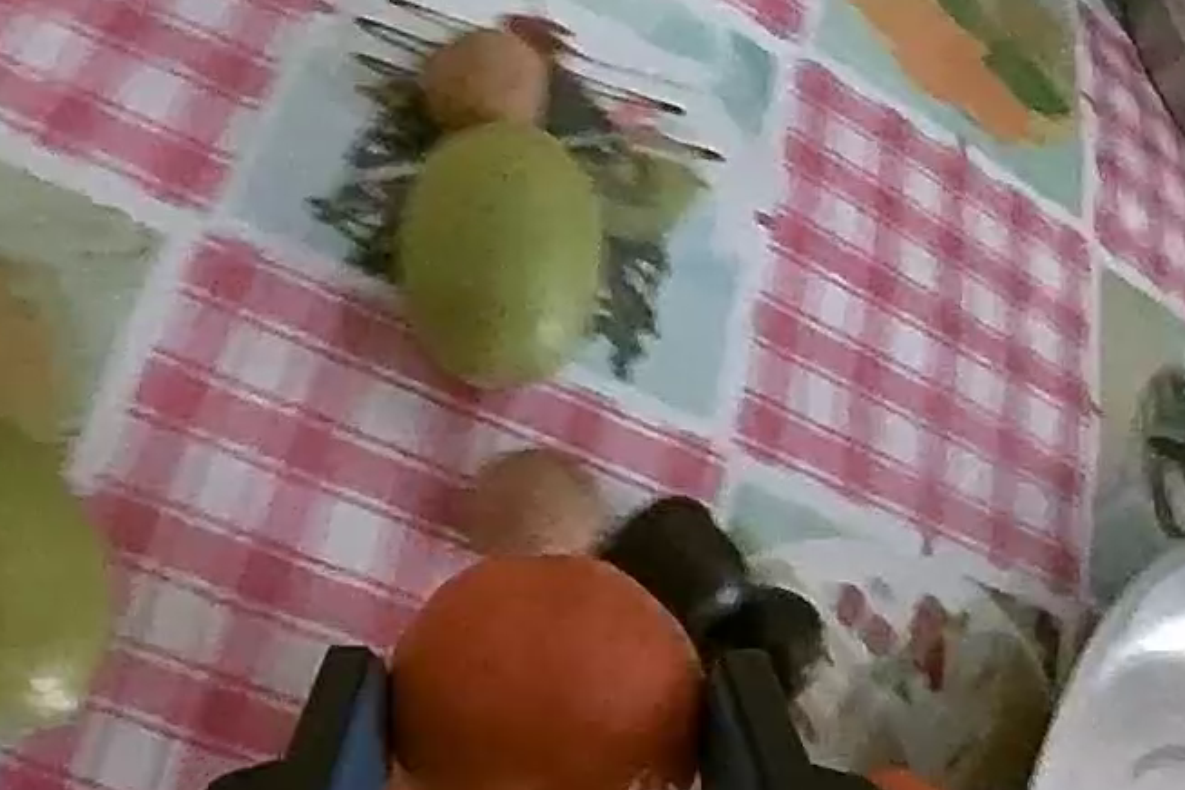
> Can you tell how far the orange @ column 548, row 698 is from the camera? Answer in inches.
4.3
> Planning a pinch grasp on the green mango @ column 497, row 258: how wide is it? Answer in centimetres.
3.9
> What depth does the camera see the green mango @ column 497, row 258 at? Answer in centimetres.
19.9
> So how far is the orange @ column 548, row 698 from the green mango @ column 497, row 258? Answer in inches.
4.1
